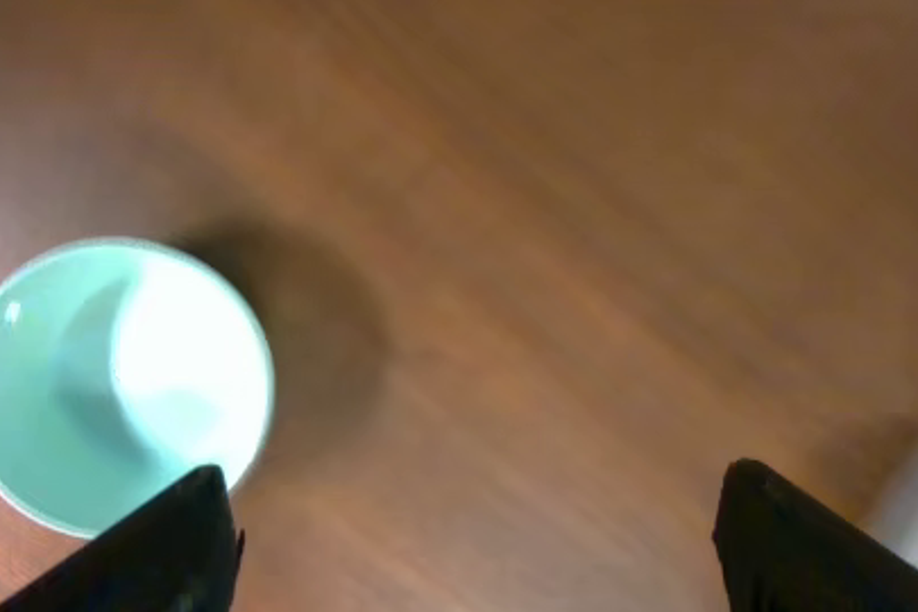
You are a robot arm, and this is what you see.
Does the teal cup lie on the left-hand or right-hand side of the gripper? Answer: Left
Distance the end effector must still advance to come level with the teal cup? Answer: Approx. 0.202 metres
